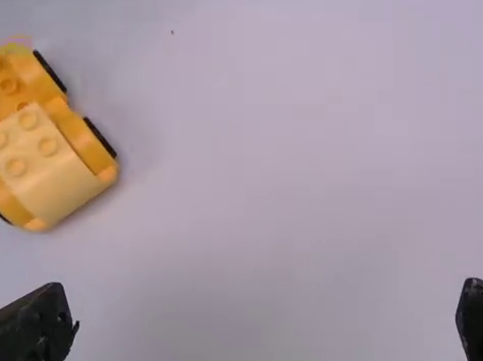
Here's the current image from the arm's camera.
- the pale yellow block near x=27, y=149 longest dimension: 5 centimetres
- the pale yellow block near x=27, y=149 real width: 3 centimetres
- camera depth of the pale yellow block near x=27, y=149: 18 centimetres
